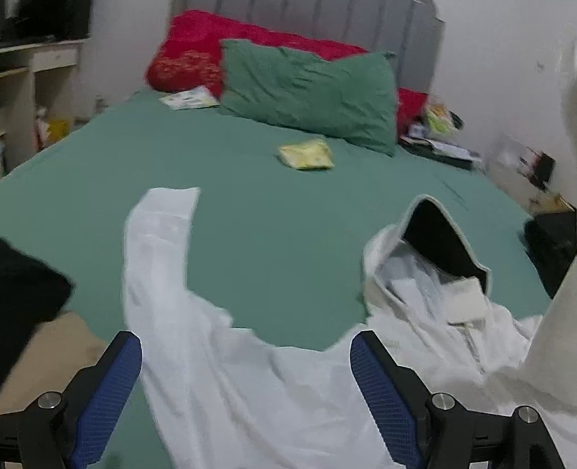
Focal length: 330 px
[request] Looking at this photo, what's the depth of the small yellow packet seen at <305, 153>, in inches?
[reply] I'd estimate 28.6in.
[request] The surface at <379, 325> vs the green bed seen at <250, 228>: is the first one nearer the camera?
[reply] Yes.
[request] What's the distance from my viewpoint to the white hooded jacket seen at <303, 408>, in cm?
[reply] It's about 23.3cm away.
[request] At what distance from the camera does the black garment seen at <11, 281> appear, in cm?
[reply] Depth: 16.5cm.
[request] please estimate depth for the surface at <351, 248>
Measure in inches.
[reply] Maybe 18.7in.
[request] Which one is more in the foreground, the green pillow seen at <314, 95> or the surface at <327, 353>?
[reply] The nearer one is the surface at <327, 353>.
